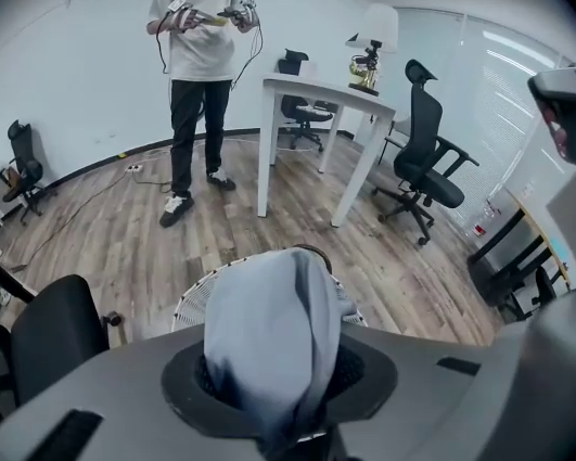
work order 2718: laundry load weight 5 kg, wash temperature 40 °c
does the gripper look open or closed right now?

closed on something

Give me the depth of the white table at (330, 97). I need it in metres.

0.54 m.

Estimate the distance from the camera to the spot at (243, 97). I need it in metres.

1.81 m.

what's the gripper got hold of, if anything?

a light grey-blue cloth

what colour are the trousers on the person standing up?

black

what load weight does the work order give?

5 kg

